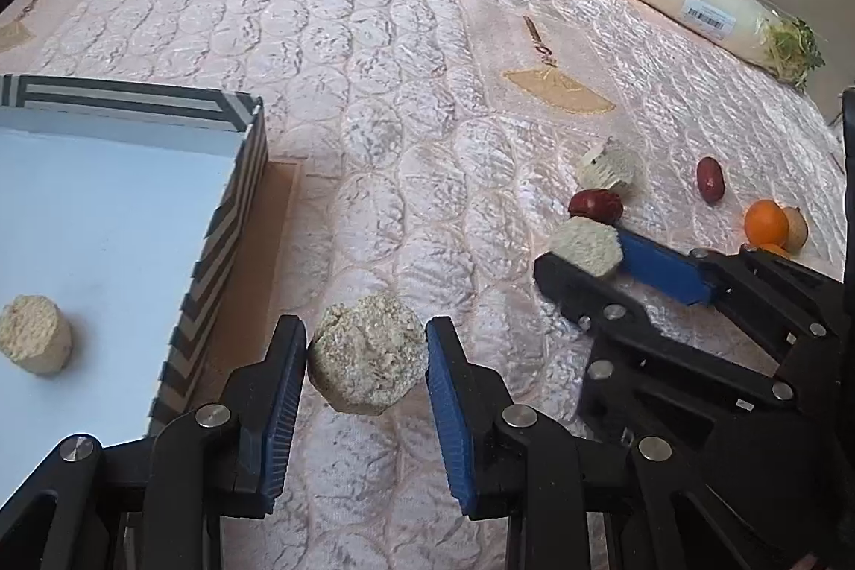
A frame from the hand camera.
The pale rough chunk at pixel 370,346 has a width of 3 centimetres.
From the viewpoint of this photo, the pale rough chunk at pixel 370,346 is 11 centimetres away.
